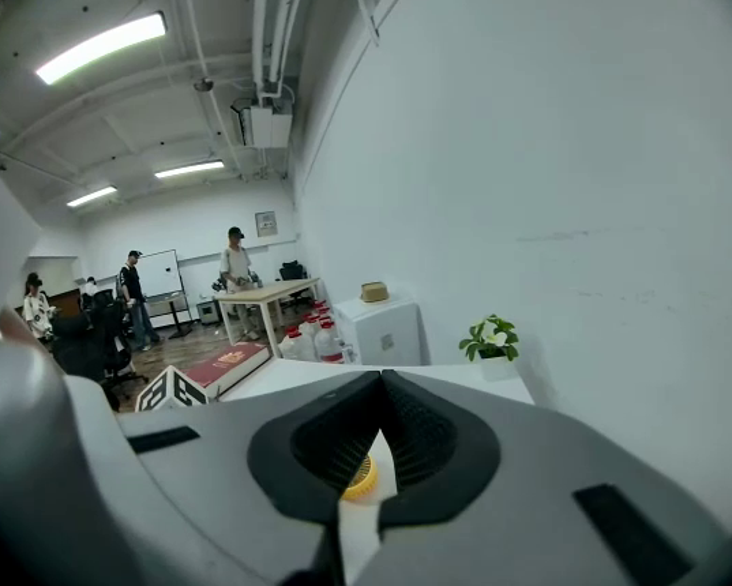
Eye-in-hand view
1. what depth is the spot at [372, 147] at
86.9 centimeters
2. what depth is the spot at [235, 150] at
288.7 centimeters
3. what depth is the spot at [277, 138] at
237.4 centimeters
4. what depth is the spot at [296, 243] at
481.9 centimeters
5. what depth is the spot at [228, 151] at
297.8 centimeters
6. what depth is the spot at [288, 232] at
468.4 centimeters
